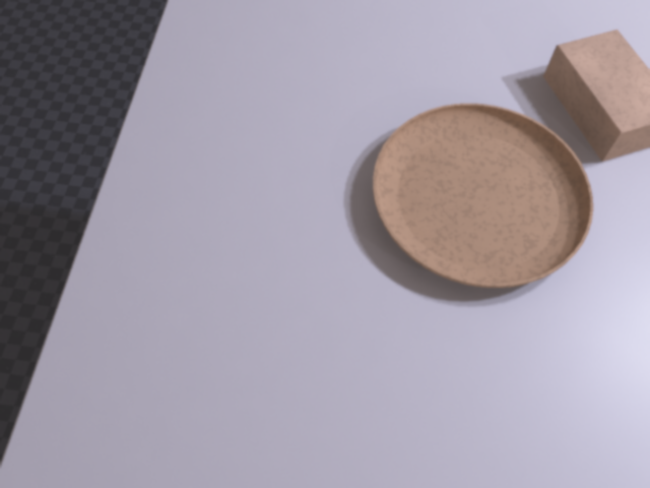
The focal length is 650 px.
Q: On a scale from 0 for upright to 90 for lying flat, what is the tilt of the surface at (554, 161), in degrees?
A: approximately 64 degrees
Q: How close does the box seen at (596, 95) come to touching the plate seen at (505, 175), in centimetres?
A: approximately 3.0 centimetres
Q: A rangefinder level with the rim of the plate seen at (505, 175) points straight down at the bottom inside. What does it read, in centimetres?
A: approximately 1.5 centimetres
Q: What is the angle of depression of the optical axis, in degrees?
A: approximately 61 degrees
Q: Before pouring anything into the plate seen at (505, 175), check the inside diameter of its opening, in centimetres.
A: approximately 16.0 centimetres
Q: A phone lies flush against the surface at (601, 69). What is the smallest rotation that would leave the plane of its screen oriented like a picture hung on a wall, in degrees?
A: approximately 90 degrees
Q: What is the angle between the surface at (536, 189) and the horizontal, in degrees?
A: approximately 0 degrees
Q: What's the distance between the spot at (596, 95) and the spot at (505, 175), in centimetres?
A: approximately 9.5 centimetres
